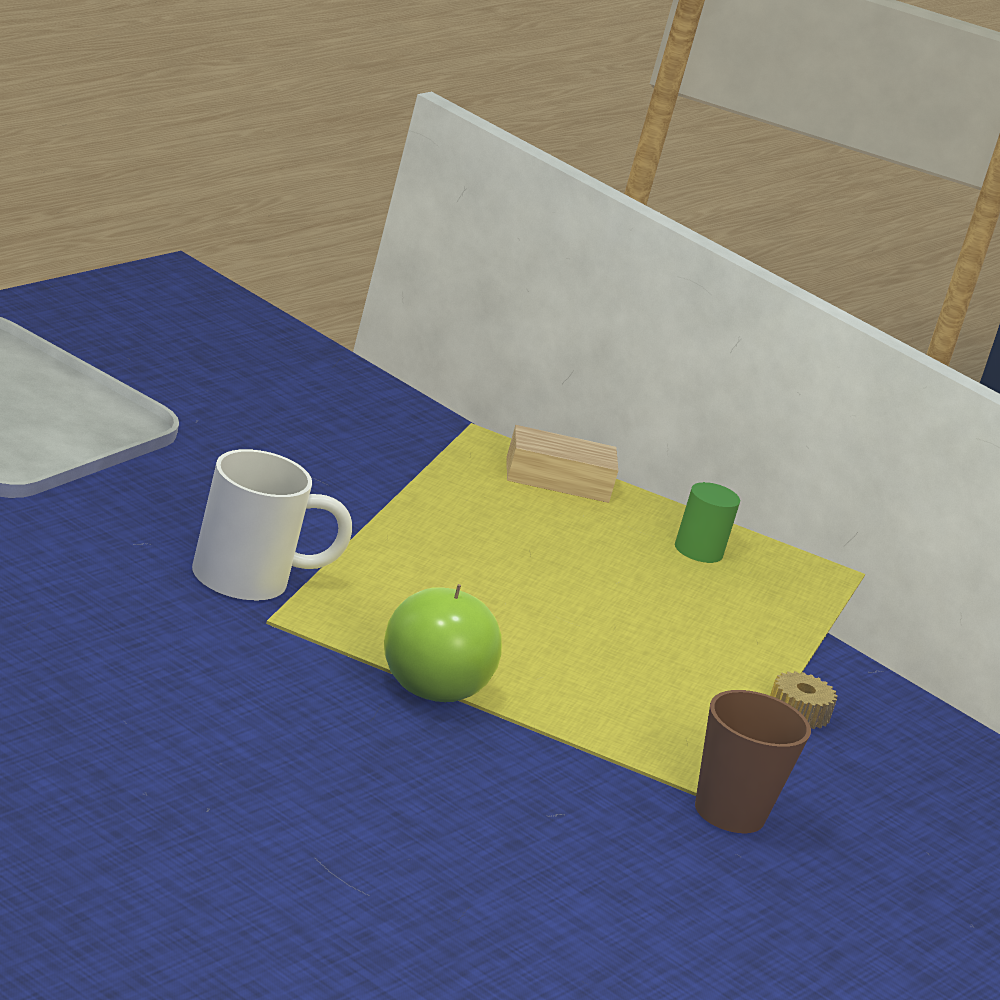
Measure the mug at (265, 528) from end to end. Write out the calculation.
Actual size ≈ 10.5 cm
Edge pixels: (205, 514), (346, 547)
Apparent size = √((346 - 205)² + (547 - 514)²) = 145 px
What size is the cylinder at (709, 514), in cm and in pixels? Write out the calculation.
Actual size ≈ 6.0 cm
Edge pixels: (696, 559), (718, 485)
Apparent size = √((718 - 696)² + (559 - 485)²) = 77 px
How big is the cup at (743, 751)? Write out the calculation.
Actual size ≈ 9.5 cm
Edge pixels: (708, 821), (771, 696)
Apparent size = √((771 - 708)² + (821 - 696)²) = 140 px
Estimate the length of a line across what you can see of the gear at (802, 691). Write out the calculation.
Actual size ≈ 4.7 cm
Edge pixels: (781, 675), (831, 715)
Apparent size = √((831 - 781)² + (715 - 675)²) = 64 px
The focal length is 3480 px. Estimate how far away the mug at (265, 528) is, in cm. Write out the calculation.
Depth = focal length · actual size / apparent size = 3480 · 10.5 / 145 = 252.0 cm
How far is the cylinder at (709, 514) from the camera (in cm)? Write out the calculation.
Depth = focal length · actual size / apparent size = 3480 · 6.0 / 77 = 271.2 cm
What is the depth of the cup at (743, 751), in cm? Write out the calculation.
Depth = focal length · actual size / apparent size = 3480 · 9.5 / 140 = 236.1 cm
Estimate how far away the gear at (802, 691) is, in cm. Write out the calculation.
Depth = focal length · actual size / apparent size = 3480 · 4.7 / 64 = 255.6 cm
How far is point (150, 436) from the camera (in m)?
2.64
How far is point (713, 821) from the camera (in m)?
2.33
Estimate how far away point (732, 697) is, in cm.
234.4
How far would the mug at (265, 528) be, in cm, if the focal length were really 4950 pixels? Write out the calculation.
Depth = focal length · actual size / apparent size = 4950 · 10.5 / 145 = 358.4 cm
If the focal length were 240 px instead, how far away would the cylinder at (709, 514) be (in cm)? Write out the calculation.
Depth = focal length · actual size / apparent size = 240 · 6.0 / 77 = 18.7 cm
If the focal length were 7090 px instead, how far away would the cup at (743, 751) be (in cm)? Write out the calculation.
Depth = focal length · actual size / apparent size = 7090 · 9.5 / 140 = 481.1 cm
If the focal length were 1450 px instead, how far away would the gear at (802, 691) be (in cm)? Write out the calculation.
Depth = focal length · actual size / apparent size = 1450 · 4.7 / 64 = 106.5 cm
